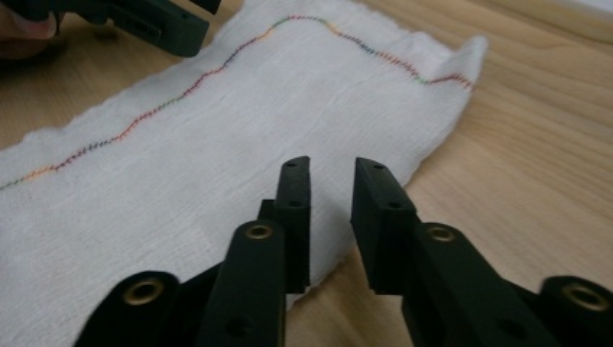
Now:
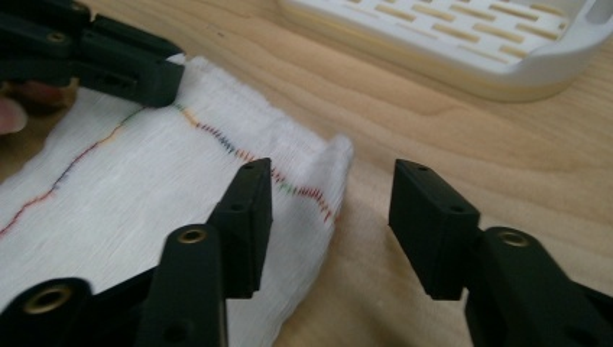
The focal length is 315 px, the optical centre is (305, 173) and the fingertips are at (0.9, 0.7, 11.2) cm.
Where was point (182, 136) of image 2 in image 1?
[328, 40]
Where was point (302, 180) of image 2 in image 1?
[434, 74]
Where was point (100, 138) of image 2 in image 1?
[258, 34]
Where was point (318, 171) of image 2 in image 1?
[451, 64]
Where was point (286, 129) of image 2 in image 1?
[422, 38]
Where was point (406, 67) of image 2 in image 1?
[521, 12]
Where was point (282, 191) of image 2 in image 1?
[417, 81]
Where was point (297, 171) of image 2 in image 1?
[429, 68]
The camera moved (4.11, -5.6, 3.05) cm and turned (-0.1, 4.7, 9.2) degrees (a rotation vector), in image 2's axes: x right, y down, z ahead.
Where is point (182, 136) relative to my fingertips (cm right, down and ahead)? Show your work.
Match in image 1: (328, 40)
Lens distortion: small
Corrected for the turn = (328, 40) rotated by (0.1, -4.7, -9.2) degrees = (281, 39)
Parallax in x = 281 - 182 = 99 px
Pixels from centre = 281 - 305 = -24 px
Depth = (focal length * move right - pixels from centre * move ahead) / parallax = (315 * 4.11 - (-24) * 3.05) / 99 = (1294.65 - (-73.2)) / 99 = 1367.85 / 99 = 13.8 cm
Right of the camera = (x - centre x) * depth / focal length = (182 - 305) * 13.8 / 315 = -5.4 cm
Down from the camera = (y - centre y) * depth / focal length = (136 - 173) * 13.8 / 315 = -1.6 cm
Offset = (right, down, depth) - fingertips = (-5.4, -1.6, 13.8) - (0.9, 0.7, 11.2) = (-6.3, -2.3, 2.6) cm
Would closing now pinch that exact spot? no
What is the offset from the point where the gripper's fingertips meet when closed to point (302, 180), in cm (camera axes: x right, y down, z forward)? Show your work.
Match in image 1: (434, 74)
Lens distortion: small
Corrected for the turn = (434, 74) rotated by (0.1, -4.7, -9.2) degrees = (388, 59)
Parallax in y = 59 - 180 = -121 px
Pixels from centre = 59 - 173 = -114 px
Depth = (focal length * move down - pixels from centre * move ahead) / parallax = (315 * (-5.6) - (-114) * 3.05) / (-121) = (-1764 - (-347.7)) / (-121) = -1416.3 / (-121) = 11.7 cm
Right of the camera = (x - centre x) * depth / focal length = (302 - 305) * 11.7 / 315 = -0.1 cm
Down from the camera = (y - centre y) * depth / focal length = (180 - 173) * 11.7 / 315 = 0.3 cm
Offset = (right, down, depth) - fingertips = (-0.1, 0.3, 11.7) - (0.9, 0.7, 11.2) = (-1.0, -0.4, 0.5) cm
Would closing now pinch that exact spot? maybe
